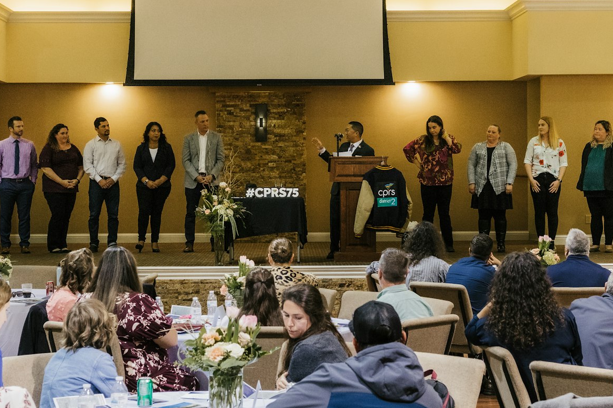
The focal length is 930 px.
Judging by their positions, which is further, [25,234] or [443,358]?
[25,234]

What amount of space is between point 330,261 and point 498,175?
95.2 inches

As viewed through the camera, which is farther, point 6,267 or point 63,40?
point 63,40

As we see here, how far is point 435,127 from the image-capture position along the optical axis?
1117 cm

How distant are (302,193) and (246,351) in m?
9.76

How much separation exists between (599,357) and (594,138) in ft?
22.6

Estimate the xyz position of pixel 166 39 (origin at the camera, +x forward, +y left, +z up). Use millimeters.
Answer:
(12734, 1922, 2270)

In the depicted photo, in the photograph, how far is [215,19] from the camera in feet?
41.6

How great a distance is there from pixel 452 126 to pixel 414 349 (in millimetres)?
8533

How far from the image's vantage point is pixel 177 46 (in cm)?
1273

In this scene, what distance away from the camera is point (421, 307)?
5669 millimetres

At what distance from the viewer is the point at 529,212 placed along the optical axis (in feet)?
43.0

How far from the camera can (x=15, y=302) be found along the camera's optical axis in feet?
22.6

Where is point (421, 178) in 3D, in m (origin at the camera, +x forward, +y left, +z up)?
(11.45, -1.43, 0.32)

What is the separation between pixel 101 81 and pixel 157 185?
8.54 ft

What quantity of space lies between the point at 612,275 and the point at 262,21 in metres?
8.52

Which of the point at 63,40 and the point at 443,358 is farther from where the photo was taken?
the point at 63,40

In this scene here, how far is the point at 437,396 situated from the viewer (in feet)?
10.5

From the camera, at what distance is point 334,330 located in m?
3.96

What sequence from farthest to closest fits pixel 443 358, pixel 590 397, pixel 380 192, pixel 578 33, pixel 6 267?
pixel 578 33, pixel 380 192, pixel 6 267, pixel 443 358, pixel 590 397

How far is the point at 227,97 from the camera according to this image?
1323 centimetres

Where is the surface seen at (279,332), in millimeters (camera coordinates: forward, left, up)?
(4914, 138, -676)

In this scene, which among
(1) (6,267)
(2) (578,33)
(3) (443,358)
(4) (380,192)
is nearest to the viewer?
(3) (443,358)
